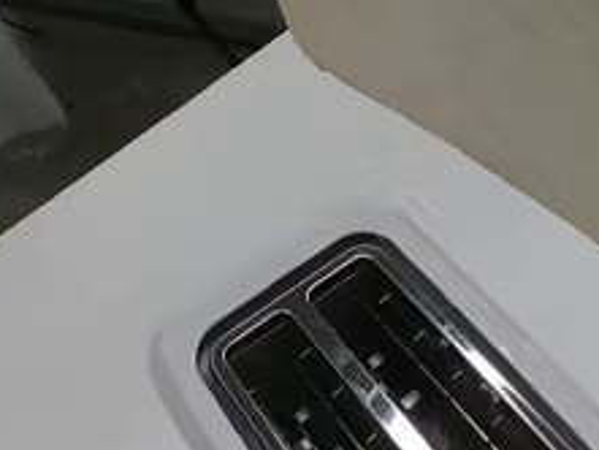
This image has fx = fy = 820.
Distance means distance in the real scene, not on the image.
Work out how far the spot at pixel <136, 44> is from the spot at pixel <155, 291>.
143.3cm
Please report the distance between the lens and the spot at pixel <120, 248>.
70.8cm
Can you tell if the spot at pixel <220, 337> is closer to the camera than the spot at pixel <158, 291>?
yes
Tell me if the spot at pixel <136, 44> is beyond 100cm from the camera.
yes
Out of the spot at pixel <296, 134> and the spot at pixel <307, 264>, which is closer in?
the spot at pixel <307, 264>
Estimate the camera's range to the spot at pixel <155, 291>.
67.8cm
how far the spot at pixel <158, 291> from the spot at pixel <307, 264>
30.2cm
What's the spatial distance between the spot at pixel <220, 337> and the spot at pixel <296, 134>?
38.6cm
